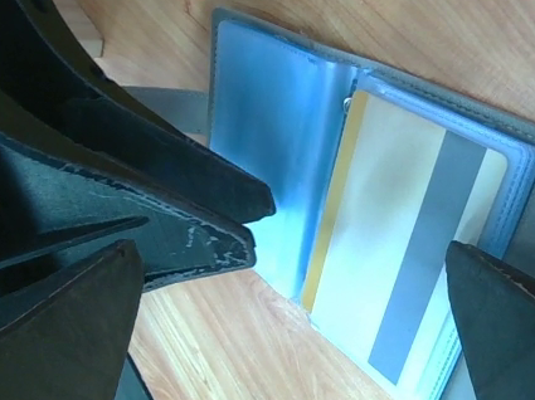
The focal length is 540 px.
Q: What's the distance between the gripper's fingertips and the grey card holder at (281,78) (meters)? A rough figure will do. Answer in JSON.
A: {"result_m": 0.07}
